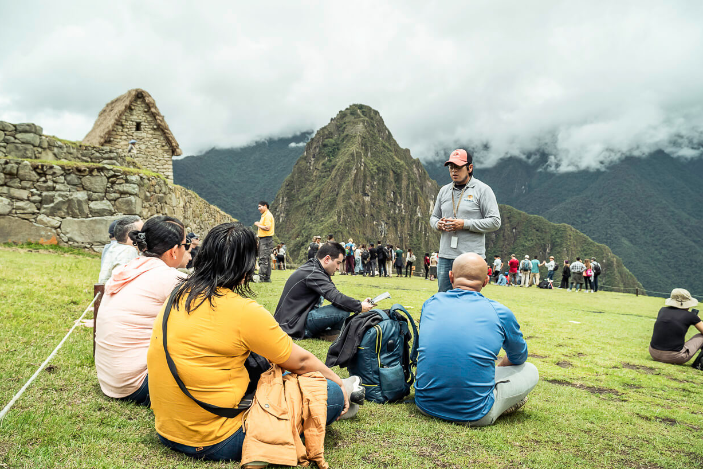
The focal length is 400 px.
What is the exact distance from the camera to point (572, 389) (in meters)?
4.11

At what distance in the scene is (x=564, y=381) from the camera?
174 inches

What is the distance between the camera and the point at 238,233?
6.92ft

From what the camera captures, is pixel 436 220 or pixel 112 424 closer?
pixel 112 424

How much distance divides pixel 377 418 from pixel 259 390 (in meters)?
1.14

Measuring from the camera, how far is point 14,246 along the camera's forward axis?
10.5 metres

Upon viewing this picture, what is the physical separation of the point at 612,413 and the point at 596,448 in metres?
1.00

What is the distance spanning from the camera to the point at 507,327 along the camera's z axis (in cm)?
285

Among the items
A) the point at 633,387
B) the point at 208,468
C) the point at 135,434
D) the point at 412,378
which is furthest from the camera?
the point at 633,387

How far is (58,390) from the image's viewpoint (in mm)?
2954

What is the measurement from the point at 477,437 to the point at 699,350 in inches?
204

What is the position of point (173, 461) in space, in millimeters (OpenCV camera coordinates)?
(-930, 1187, 2081)

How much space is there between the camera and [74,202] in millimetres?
11332

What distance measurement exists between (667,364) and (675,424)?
2.90 meters

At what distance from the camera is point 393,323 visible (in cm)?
336

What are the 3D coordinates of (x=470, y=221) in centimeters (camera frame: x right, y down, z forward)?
(123, -14, 419)

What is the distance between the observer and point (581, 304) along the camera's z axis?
13.5 metres

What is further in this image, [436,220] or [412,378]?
[436,220]

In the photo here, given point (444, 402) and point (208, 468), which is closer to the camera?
point (208, 468)

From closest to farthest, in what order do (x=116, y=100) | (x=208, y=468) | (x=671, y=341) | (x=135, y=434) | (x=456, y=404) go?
(x=208, y=468), (x=135, y=434), (x=456, y=404), (x=671, y=341), (x=116, y=100)

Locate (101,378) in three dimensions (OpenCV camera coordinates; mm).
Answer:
(-1814, 1041, 2885)

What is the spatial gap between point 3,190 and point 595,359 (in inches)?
558

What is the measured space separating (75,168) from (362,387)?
1210cm
